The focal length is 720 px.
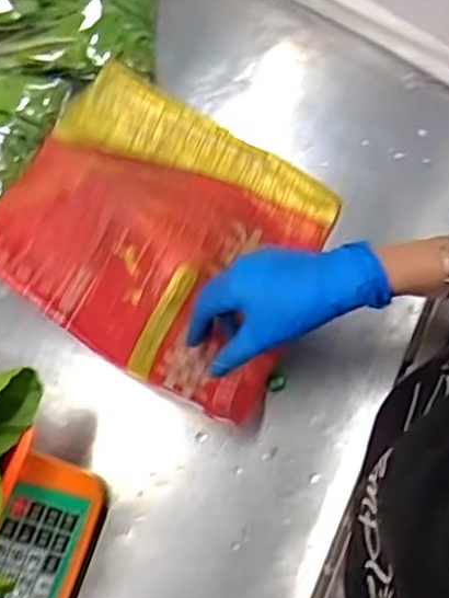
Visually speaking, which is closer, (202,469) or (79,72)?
(202,469)

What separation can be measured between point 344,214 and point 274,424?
8.10 inches

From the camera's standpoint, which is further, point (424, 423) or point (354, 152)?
point (354, 152)

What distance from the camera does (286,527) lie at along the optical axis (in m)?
0.610

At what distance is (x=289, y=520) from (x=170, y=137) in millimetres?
367

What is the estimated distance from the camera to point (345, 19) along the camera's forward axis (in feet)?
2.374

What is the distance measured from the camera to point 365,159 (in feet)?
2.307

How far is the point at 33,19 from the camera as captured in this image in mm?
676

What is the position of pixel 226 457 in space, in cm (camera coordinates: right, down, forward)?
(0.1, 13.6, 63.1)

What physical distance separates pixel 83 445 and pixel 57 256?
16.9 cm

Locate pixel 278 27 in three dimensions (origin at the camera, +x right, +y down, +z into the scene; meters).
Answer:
(0.057, -0.289, 0.756)

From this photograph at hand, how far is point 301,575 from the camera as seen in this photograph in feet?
1.939

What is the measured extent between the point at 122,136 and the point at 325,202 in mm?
204

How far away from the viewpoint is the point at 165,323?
63.5 centimetres

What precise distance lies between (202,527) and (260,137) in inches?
14.61

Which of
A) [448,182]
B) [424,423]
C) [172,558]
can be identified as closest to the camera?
[424,423]

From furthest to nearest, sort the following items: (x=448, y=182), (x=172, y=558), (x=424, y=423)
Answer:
(x=448, y=182) → (x=172, y=558) → (x=424, y=423)

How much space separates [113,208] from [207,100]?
7.15 inches

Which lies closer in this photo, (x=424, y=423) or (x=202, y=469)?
(x=424, y=423)

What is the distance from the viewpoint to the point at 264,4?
0.763 meters

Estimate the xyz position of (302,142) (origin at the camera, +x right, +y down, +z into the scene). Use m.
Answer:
(0.078, -0.157, 0.716)

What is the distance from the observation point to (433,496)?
361 mm

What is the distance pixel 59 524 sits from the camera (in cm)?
57.3
